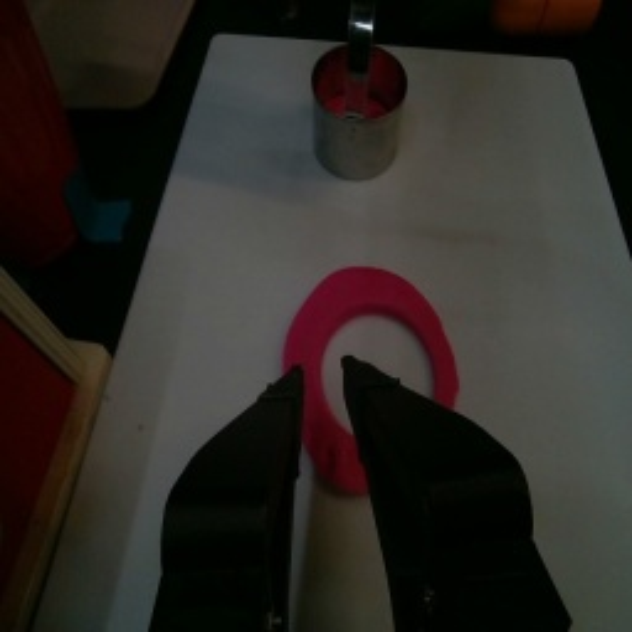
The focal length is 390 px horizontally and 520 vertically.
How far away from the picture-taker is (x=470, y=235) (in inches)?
8.71

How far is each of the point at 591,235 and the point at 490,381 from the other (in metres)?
0.100

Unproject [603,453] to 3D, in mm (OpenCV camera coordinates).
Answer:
(131, 47, 174)

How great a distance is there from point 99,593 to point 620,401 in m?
0.241

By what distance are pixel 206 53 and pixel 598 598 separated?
13.41 inches

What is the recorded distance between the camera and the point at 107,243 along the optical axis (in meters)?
0.225

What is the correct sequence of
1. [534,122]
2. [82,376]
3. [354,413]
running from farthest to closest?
[534,122] → [82,376] → [354,413]

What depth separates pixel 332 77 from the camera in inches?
9.57

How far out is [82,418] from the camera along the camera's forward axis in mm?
175

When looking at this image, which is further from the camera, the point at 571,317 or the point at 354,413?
the point at 571,317

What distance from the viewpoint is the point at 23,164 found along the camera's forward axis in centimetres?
18.7

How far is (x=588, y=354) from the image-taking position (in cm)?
19.2

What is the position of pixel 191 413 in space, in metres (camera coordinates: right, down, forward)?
(-0.059, 0.035, 0.183)

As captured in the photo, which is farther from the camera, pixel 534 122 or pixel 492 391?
pixel 534 122

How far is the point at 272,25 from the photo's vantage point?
1.026 feet

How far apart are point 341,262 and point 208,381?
3.48 inches

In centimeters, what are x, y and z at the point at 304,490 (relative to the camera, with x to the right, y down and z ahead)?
(-0.5, 5.8, 17.2)

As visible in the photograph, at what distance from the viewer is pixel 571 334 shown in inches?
7.74

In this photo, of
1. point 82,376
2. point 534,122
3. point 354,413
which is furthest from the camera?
point 534,122

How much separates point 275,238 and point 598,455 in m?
0.181

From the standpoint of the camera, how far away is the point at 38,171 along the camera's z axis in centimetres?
19.4
